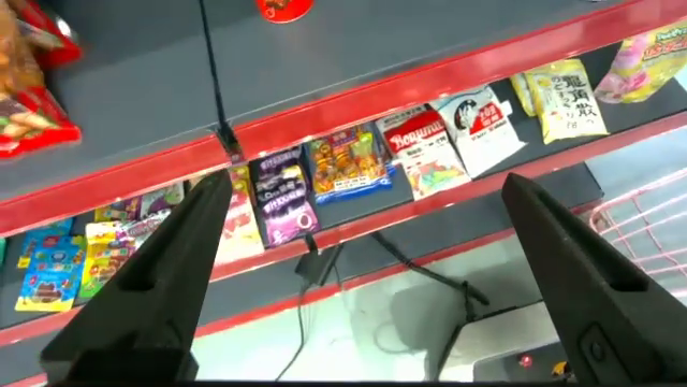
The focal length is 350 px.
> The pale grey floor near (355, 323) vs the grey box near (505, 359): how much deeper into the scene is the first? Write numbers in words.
Twenty-three centimetres.
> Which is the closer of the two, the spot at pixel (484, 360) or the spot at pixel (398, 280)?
The spot at pixel (484, 360).
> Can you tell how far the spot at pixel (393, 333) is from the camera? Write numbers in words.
One hundred fifteen centimetres.
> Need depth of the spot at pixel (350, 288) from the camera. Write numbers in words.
One hundred fourteen centimetres.
